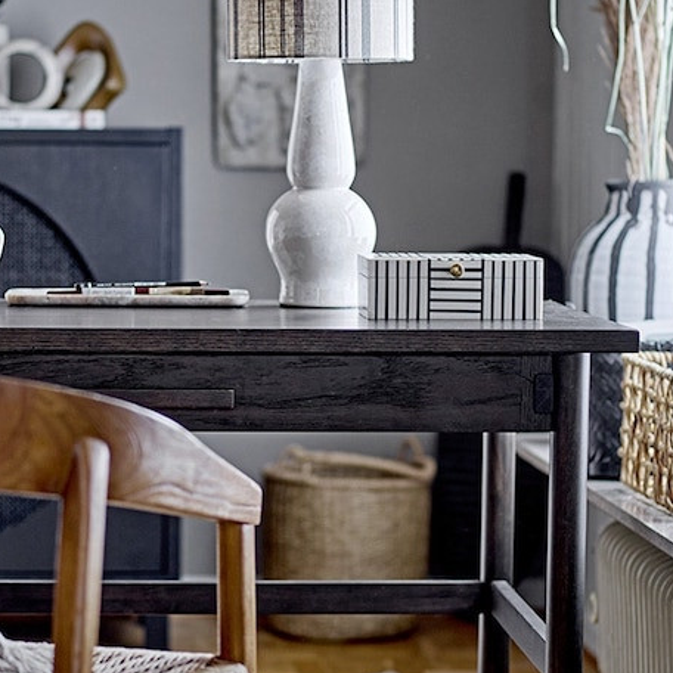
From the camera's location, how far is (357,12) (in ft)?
7.31

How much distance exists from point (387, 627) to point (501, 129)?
1.18 meters

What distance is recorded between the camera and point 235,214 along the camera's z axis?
4.09 m

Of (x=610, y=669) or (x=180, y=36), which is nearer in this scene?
(x=610, y=669)

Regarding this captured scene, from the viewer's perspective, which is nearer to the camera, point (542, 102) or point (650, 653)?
point (650, 653)

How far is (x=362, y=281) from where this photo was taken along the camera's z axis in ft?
7.27

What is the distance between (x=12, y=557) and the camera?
3.56 metres

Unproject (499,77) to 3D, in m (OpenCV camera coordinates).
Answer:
(0.38, -0.60, 4.12)

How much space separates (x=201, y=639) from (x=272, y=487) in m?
0.36

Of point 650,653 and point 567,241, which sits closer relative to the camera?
point 650,653

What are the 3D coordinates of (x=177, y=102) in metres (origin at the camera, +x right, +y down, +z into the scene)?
(-0.36, -0.53, 4.06)

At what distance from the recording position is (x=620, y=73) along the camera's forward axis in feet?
9.99

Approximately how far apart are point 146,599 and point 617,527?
761mm

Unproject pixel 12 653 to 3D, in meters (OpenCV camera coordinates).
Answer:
(-0.28, 0.28, 1.55)

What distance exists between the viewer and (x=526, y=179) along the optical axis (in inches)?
163

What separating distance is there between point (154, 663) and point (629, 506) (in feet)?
3.66

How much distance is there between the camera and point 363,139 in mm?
4091

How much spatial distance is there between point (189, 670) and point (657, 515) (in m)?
1.09

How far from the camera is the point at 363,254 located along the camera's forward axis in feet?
7.36

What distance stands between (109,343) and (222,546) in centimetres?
46

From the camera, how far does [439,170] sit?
13.5 feet
